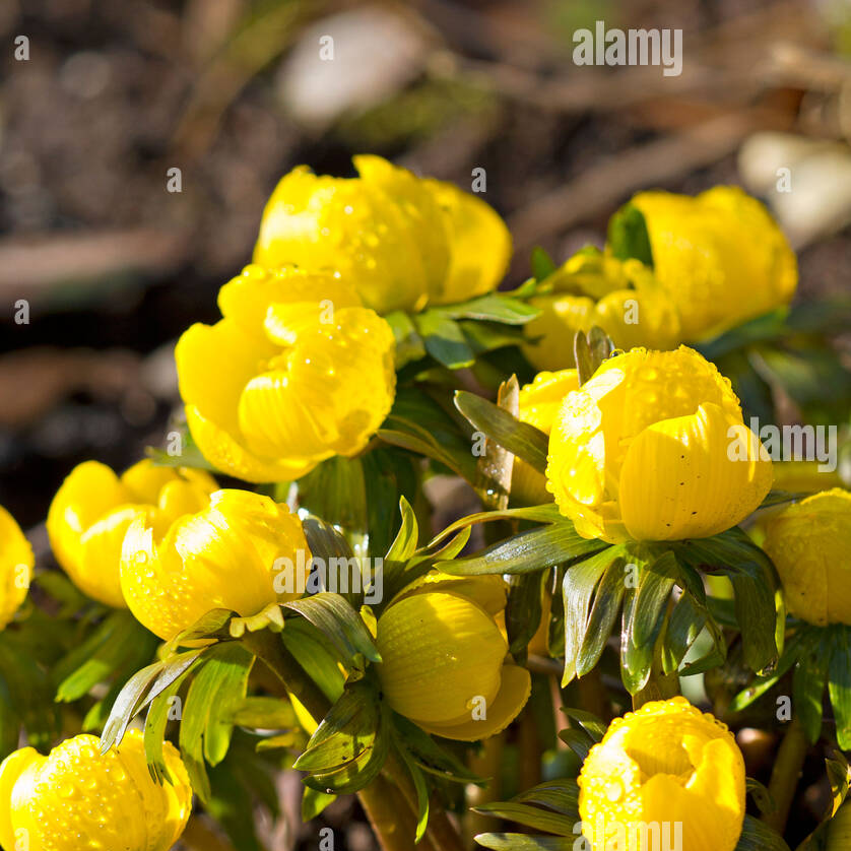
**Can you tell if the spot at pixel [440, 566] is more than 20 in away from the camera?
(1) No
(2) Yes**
1

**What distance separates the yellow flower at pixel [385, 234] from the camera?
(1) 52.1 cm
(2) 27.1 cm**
2

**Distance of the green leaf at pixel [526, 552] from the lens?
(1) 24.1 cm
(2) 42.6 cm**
1

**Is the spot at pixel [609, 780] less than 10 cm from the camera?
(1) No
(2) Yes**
1

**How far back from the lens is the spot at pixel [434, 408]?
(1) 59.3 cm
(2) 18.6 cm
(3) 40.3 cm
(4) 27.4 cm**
4

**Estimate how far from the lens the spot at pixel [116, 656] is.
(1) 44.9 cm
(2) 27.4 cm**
2

